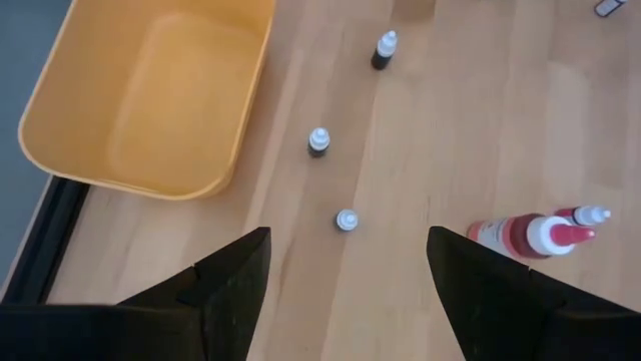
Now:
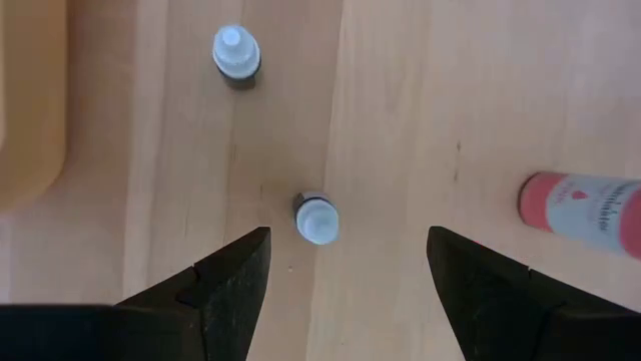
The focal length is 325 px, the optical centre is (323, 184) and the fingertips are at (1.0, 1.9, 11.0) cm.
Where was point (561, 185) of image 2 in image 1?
[485, 222]
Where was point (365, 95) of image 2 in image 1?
[378, 167]
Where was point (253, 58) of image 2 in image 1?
[327, 141]
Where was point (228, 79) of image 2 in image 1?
[312, 151]
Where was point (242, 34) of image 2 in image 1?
[325, 131]
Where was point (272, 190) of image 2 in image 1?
[324, 210]
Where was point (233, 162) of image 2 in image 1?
[306, 193]
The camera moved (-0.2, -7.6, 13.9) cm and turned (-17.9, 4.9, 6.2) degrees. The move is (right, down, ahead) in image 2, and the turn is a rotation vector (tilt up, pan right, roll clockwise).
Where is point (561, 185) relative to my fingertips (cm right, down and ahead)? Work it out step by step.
In image 1: (485, 222)
Lens distortion: small
Without the rotation = (485, 222) rotated by (17.9, -4.9, -6.2) degrees = (452, 104)
Disparity in x = 452 - 561 = -109 px
Pixels from centre = 452 - 323 = 129 px
Depth = (focal length * move right - pixels from centre * move ahead) / disparity = (325 * (-0.2) - 129 * 13.9) / (-109) = (-65 - 1793.1) / (-109) = -1858.1 / (-109) = 17.0 cm
Right of the camera ~ 12.6 cm
Down from the camera ~ 0.0 cm
From the fingertips = (right, down, depth) - fingertips = (12.6, 0.0, 17.0) - (1.0, 1.9, 11.0) = (11.6, -1.9, 6.0) cm
Between the fingers? no
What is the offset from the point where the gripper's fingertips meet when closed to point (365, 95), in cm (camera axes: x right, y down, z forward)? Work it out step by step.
In image 1: (378, 167)
Lens distortion: small
Without the rotation = (378, 167) rotated by (17.9, -4.9, -6.2) degrees = (344, 56)
Disparity in y = 56 - 95 = -39 px
Pixels from centre = 56 - 184 = -128 px
Depth = (focal length * move down - pixels from centre * move ahead) / disparity = (325 * (-7.6) - (-128) * 13.9) / (-39) = (-2470 - (-1779.2)) / (-39) = -690.8 / (-39) = 17.7 cm
Right of the camera = (x - centre x) * depth / focal length = (365 - 323) * 17.7 / 325 = 2.3 cm
Down from the camera = (y - centre y) * depth / focal length = (95 - 184) * 17.7 / 325 = -4.8 cm
From the fingertips = (right, down, depth) - fingertips = (2.3, -4.8, 17.7) - (1.0, 1.9, 11.0) = (1.3, -6.7, 6.7) cm
Between the fingers? no
